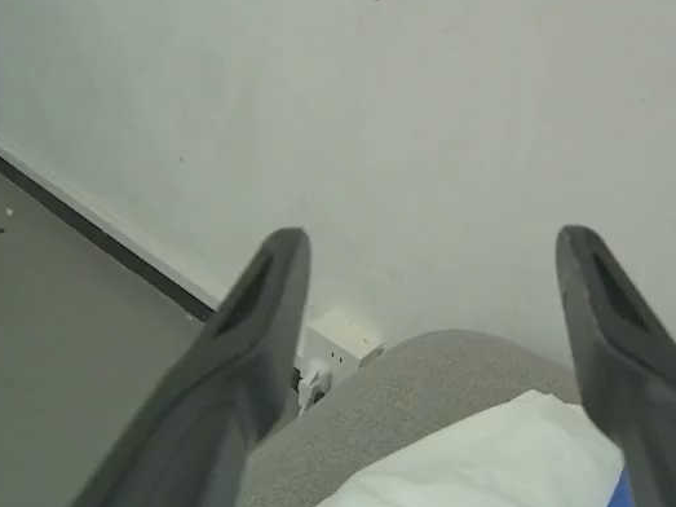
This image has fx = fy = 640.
estimated depth of the white socket seen at (336, 345): 86.1 cm
range to the spot at pixel (472, 392): 48.5 cm
the spot at pixel (273, 307) distance from lens: 9.2 cm
viewer distance to the spot at pixel (82, 358): 101.8 cm
the spot at pixel (579, 47) to the spot at pixel (169, 457) depth separation: 44.6 cm
closer to viewer the spot at pixel (668, 408) vs the spot at pixel (443, 75): the spot at pixel (668, 408)
line length the white socket seen at (336, 345) to the spot at pixel (668, 408): 79.8 cm
